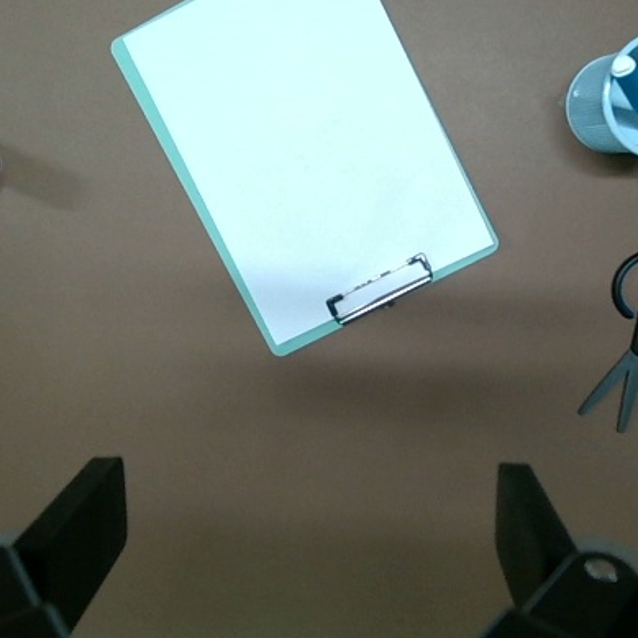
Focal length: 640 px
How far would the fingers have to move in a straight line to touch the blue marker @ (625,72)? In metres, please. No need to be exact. 0.36m
